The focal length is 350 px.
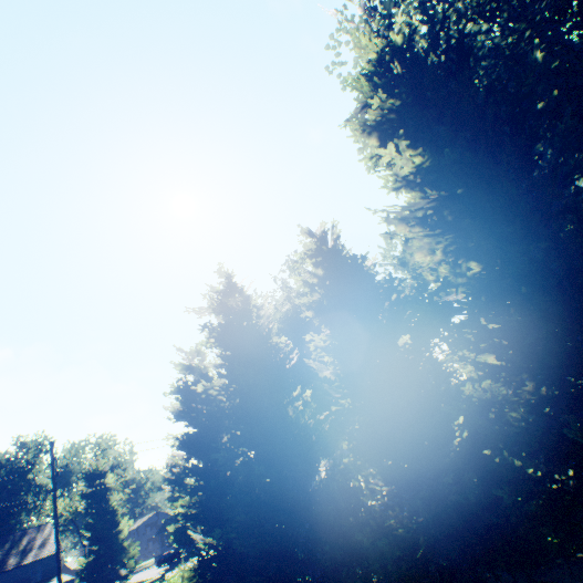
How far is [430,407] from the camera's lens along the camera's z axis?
10217 millimetres

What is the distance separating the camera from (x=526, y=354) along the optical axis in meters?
7.58

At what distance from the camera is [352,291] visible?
468 inches

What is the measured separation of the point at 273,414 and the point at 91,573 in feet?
140

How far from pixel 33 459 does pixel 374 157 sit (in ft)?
258

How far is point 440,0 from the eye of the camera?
17307mm

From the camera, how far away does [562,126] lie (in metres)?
7.45

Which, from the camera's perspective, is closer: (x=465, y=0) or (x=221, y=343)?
(x=221, y=343)

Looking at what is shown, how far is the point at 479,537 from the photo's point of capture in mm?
7431

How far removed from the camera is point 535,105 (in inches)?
350

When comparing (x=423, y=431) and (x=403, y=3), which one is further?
(x=403, y=3)

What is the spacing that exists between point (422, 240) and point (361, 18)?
16.6m

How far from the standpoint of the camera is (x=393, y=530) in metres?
8.47

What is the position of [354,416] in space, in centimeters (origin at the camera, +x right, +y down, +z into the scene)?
(189, 374, 1023)

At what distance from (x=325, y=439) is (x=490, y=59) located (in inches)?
1162

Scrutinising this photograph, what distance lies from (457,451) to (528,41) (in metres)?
14.6

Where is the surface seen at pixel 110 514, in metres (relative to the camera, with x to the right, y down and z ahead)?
(-22.45, 27.86, 42.96)

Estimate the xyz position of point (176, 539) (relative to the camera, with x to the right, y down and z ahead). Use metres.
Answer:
(-18.83, 40.88, 56.29)

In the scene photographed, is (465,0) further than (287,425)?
Yes

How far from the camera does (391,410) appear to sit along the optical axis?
9223 mm

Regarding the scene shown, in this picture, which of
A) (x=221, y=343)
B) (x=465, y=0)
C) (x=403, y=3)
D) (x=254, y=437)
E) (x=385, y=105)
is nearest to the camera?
(x=385, y=105)

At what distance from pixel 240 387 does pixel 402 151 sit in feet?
32.7

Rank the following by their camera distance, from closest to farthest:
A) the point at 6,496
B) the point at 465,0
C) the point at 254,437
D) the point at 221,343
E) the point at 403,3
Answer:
the point at 254,437
the point at 221,343
the point at 465,0
the point at 403,3
the point at 6,496
